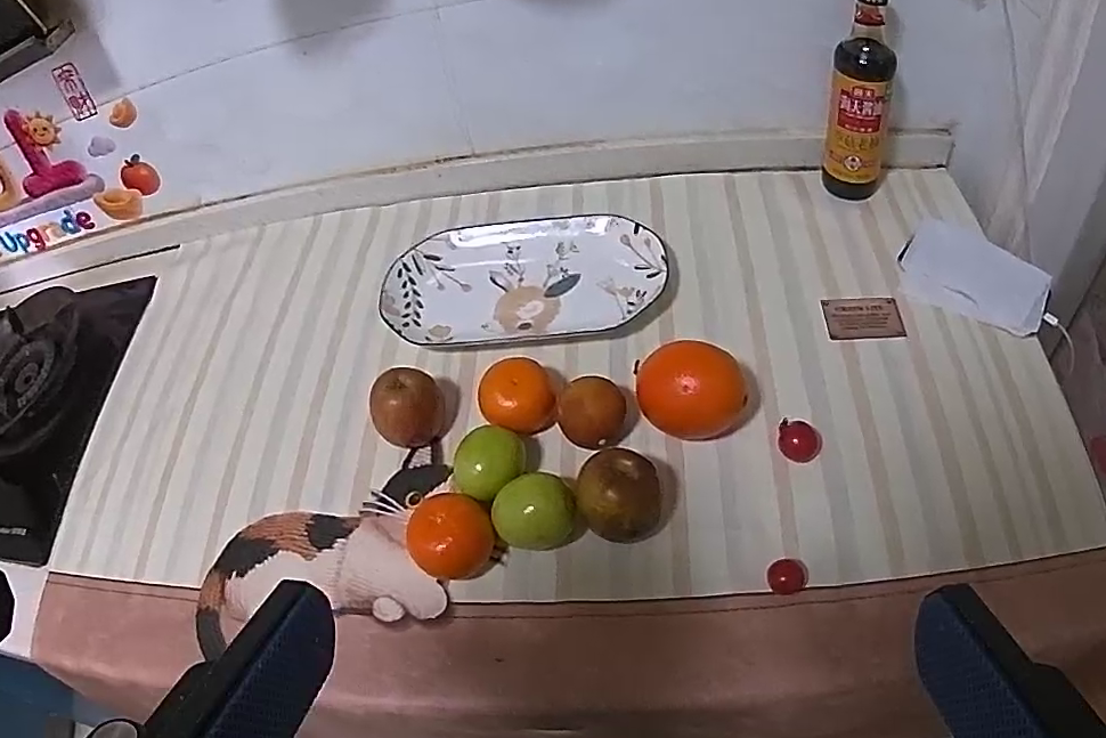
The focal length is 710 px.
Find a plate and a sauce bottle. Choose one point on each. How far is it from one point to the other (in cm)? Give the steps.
Plate: pixel (542, 277), depth ≈ 67.2 cm
Sauce bottle: pixel (864, 66), depth ≈ 59.2 cm
Gap in the image plane ≈ 36.5 cm
Depth gap = 67.2 - 59.2 = 8.0 cm
Straight-line distance = √(gap in the image plane² + depth gap²) = √(36.5² + 8.0²) = 37.4 cm
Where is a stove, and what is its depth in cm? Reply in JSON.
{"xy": [15, 442], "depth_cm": 59.7}
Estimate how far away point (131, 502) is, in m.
0.56
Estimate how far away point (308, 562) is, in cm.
51.9
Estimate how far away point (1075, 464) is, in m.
0.51
